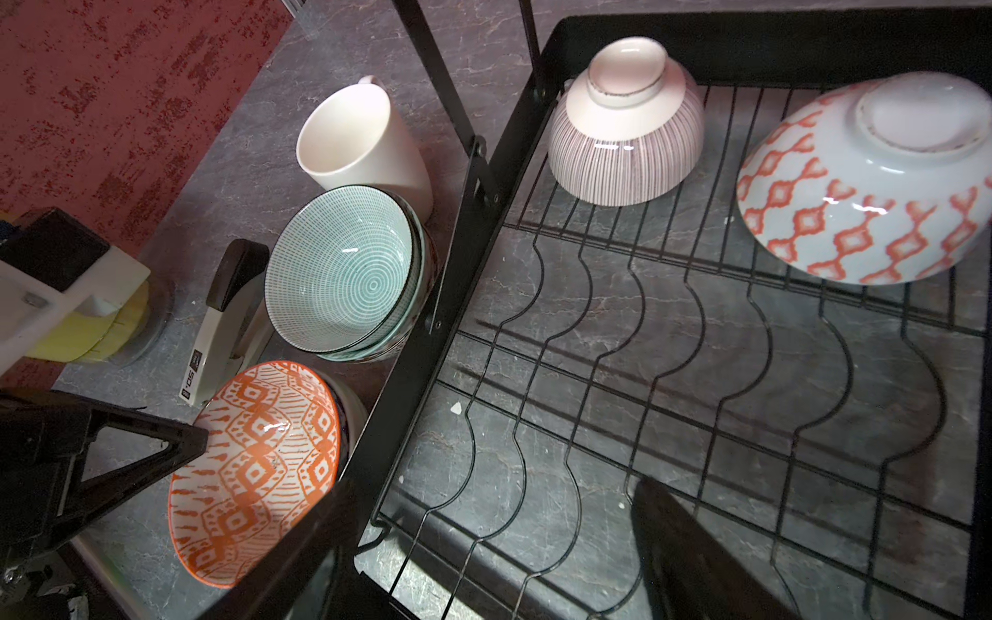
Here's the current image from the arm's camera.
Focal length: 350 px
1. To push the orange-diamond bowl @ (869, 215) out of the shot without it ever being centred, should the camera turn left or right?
Left.
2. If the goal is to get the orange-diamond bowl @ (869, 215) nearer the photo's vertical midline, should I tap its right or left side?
Right.
